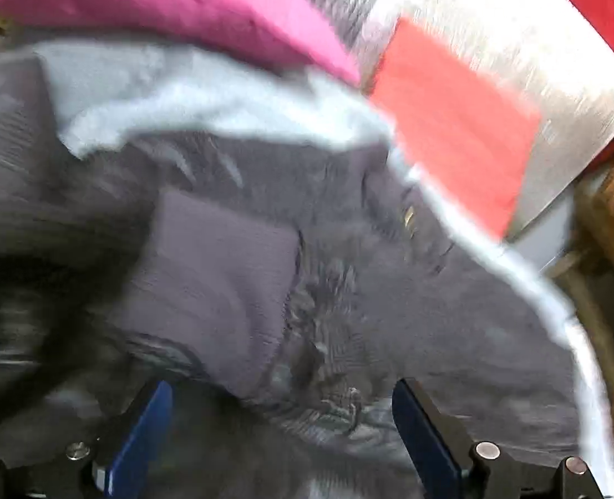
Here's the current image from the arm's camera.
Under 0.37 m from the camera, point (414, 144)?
No
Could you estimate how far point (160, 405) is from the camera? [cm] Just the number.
8.9
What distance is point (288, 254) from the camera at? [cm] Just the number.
22.3
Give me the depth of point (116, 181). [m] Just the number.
0.184
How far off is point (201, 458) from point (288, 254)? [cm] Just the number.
13.8
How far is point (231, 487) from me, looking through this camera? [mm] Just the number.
113
